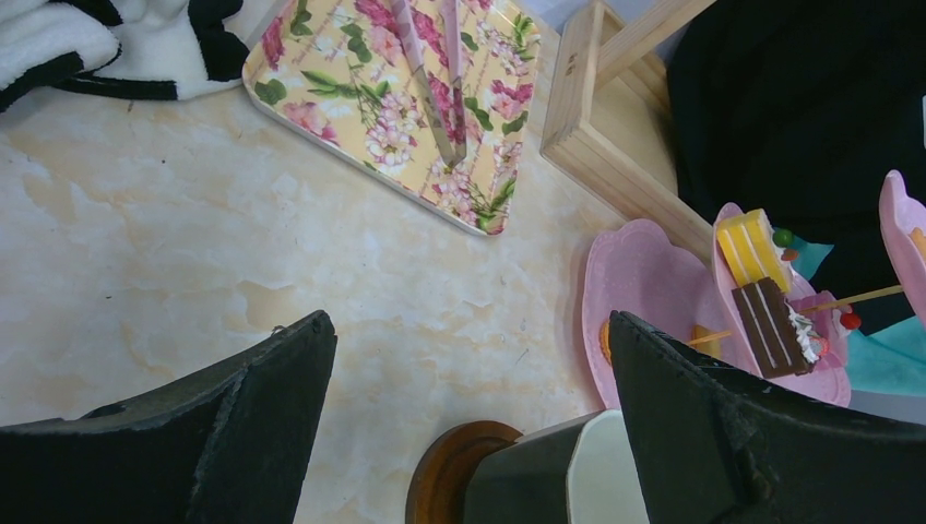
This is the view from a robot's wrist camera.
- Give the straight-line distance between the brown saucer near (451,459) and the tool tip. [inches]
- 6.8 inches
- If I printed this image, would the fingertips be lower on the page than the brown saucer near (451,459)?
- no
